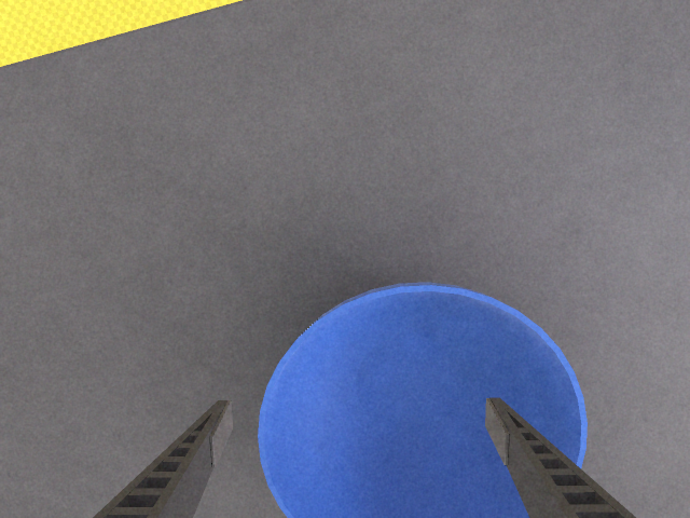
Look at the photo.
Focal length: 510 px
What's the left/right, up/down, in/out move that gets the jaws onto the surface at x=259, y=31?
(a) 5.4 centimetres to the right / 15.2 centimetres down / 14.3 centimetres forward
(b) 5.4 centimetres to the left / 15.2 centimetres up / 14.3 centimetres forward
(c) 5.4 centimetres to the left / 15.2 centimetres down / 14.3 centimetres forward
(d) 5.4 centimetres to the right / 15.2 centimetres up / 14.3 centimetres forward
(b) 5.4 centimetres to the left / 15.2 centimetres up / 14.3 centimetres forward
Required end-effector translation to the surface at x=516, y=12?
(a) 8.6 centimetres to the right / 16.1 centimetres up / 14.2 centimetres forward
(b) 8.6 centimetres to the right / 16.1 centimetres down / 14.2 centimetres forward
(c) 8.6 centimetres to the left / 16.1 centimetres down / 14.2 centimetres forward
(d) 8.6 centimetres to the left / 16.1 centimetres up / 14.2 centimetres forward
(a) 8.6 centimetres to the right / 16.1 centimetres up / 14.2 centimetres forward
How far should the end effector advance along its axis to be level with the bowl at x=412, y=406?
(a) 7.5 centimetres
(b) 14.5 centimetres
(b) 14.5 centimetres
How far must I push the gripper forward so the fingertips line up with the surface at x=221, y=309?
(a) 14.8 centimetres
(b) 9.1 centimetres
(a) 14.8 centimetres
distance left right from fingers to the bowl?
(a) 3.6 centimetres to the left
(b) 3.6 centimetres to the right
(b) 3.6 centimetres to the right
